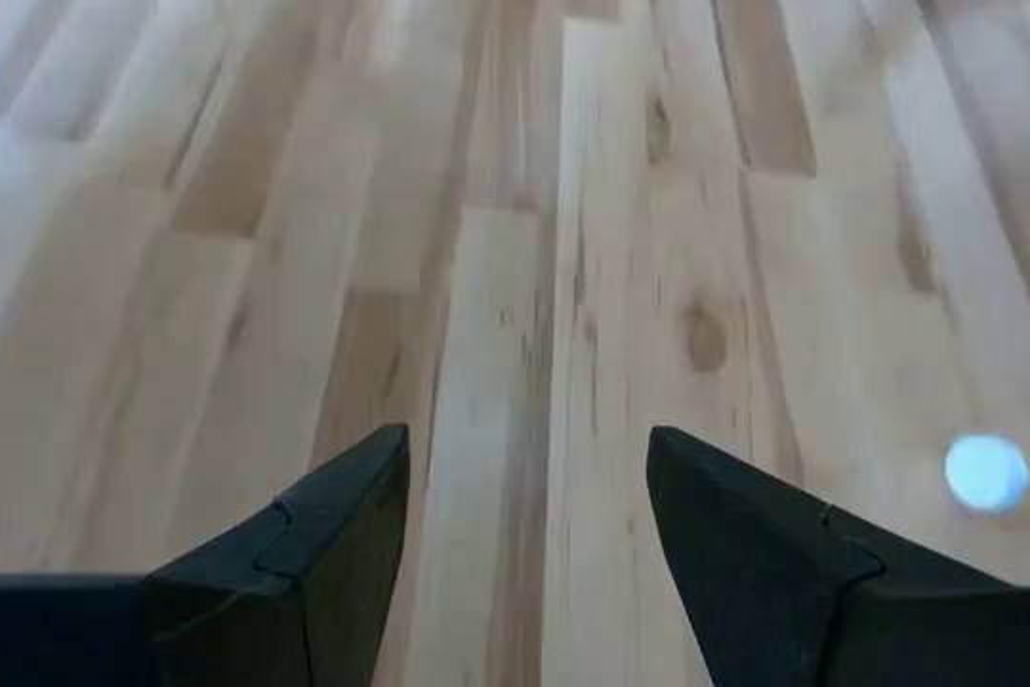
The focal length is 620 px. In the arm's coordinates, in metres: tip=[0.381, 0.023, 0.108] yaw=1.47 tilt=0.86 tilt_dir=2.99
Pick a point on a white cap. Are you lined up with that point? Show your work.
White cap: pixel (987, 464)
Where the gripper would land if lowered vertically: (495, 573)
Error right in the image: about 0.179 m
Error up in the image: about 0.036 m
Image right, in the arm's axes = (cos(yaw), sin(yaw)) = (cos(1.47), sin(1.47)) = (0.101, 0.995)
Image up, in the arm's axes = (-sin(yaw), cos(yaw)) = (-0.995, 0.101)
Move = error right * image right + error up * image up = 0.179 * (0.101, 0.995) + 0.036 * (-0.995, 0.101) = (-0.018, 0.182) m
New position = tip + move = (0.381, 0.023) + (-0.018, 0.182) = (0.363, 0.205) m
Distance to move = sqrt((-0.018)^2 + 0.182^2) = 0.183 m
Lined up (within 0.02 m)? 0.183 >= 0.02, so no
